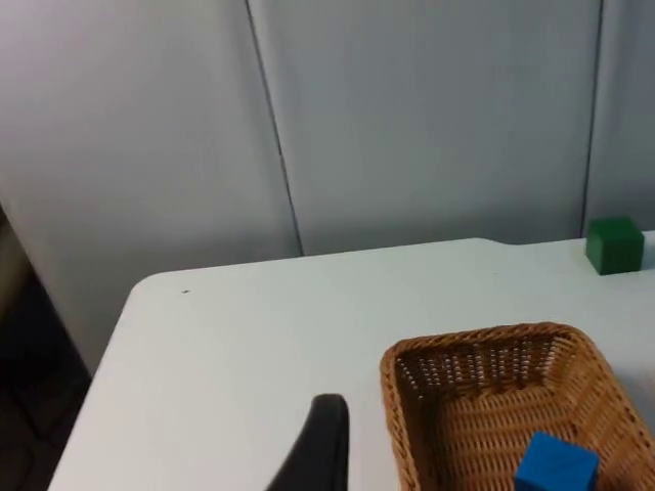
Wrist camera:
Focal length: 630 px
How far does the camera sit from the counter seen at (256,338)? 76.7 cm.
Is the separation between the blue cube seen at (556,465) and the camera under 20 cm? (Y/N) N.
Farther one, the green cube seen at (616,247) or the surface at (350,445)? The green cube seen at (616,247).
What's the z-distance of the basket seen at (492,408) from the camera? 61.0 cm.
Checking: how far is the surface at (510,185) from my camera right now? 89.1 cm.
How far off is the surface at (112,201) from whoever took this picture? 93.1 cm.
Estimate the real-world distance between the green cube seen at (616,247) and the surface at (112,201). 68.9 cm.
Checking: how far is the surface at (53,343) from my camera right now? 205.9 cm.
